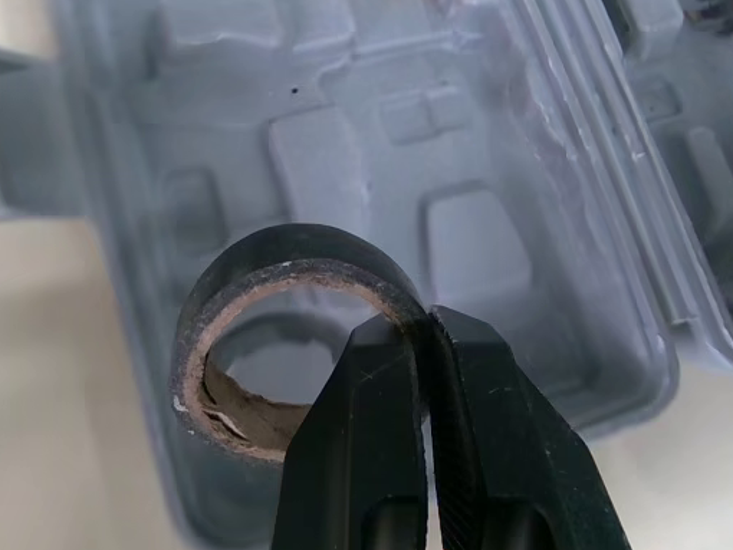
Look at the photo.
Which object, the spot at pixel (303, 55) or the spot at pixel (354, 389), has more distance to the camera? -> The spot at pixel (303, 55).
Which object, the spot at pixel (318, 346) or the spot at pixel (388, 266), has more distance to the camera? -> The spot at pixel (318, 346).
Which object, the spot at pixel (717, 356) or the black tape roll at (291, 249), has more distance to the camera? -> The spot at pixel (717, 356).
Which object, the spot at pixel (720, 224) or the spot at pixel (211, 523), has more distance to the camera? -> The spot at pixel (720, 224).
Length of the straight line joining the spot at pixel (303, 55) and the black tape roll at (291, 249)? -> 9.2 cm.
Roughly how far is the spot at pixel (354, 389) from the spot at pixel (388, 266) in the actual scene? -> 2.3 cm.
